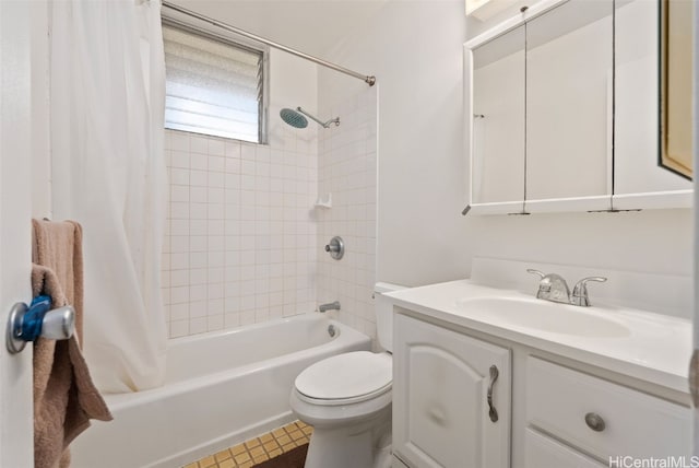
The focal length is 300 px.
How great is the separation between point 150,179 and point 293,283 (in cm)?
122

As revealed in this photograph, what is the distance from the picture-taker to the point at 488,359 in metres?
0.74

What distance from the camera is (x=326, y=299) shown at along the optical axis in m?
2.31

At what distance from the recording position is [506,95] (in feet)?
3.89

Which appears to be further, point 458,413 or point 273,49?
point 273,49

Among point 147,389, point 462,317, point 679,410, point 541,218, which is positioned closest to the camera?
point 679,410

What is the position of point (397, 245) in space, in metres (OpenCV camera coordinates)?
(0.27, 0.07, 1.71)

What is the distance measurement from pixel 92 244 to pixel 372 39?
1836 millimetres

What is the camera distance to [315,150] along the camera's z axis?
94.1 inches

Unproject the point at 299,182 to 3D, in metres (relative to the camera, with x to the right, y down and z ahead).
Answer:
(-0.38, -0.40, 2.32)

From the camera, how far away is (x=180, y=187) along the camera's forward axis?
1.86 meters

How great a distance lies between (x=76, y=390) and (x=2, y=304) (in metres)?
0.34

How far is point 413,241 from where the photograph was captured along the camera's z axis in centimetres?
160

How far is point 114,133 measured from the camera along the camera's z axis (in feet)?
4.16

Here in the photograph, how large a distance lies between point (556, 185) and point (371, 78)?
125cm

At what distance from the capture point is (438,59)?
4.75ft

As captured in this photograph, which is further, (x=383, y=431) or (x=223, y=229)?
(x=223, y=229)

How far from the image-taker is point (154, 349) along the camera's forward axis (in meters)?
1.39

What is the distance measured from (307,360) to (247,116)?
67.8 inches

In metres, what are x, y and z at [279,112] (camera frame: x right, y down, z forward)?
(-0.52, -0.89, 2.20)

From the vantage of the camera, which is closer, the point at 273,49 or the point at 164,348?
the point at 164,348

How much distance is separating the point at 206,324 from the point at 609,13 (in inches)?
94.3

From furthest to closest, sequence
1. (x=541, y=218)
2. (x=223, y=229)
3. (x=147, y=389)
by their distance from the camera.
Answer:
(x=223, y=229) → (x=147, y=389) → (x=541, y=218)
